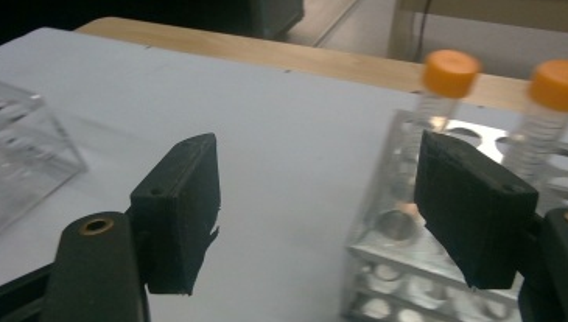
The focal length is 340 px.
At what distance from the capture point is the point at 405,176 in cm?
16.4

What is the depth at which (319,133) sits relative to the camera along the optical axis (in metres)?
0.30

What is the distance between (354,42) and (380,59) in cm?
159.9

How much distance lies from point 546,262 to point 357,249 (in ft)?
0.26

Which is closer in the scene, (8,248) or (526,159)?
(526,159)

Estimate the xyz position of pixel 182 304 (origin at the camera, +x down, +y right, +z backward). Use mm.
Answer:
(84, -59, -199)

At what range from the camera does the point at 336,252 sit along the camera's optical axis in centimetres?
21.6

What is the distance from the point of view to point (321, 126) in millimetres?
307

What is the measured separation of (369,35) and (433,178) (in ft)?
6.77

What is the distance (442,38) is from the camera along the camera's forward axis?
188.0 centimetres

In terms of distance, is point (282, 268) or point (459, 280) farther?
point (282, 268)

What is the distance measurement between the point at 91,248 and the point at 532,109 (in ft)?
0.50

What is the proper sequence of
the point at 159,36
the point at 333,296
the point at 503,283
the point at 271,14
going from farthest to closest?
the point at 271,14 → the point at 159,36 → the point at 333,296 → the point at 503,283

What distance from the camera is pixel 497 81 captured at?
375 millimetres

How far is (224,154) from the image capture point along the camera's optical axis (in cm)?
28.9

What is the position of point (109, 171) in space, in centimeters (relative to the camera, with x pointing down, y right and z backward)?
(0.9, -14.3, -28.2)

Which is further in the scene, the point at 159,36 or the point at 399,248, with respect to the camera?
the point at 159,36

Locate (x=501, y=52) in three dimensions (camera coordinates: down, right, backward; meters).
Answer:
(-0.574, 1.149, -1.735)

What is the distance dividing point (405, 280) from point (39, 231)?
0.808ft

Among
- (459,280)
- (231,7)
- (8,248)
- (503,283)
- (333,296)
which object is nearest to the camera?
(503,283)

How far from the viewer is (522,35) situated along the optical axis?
73.36 inches

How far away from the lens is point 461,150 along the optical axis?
88mm

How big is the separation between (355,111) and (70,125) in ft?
0.90
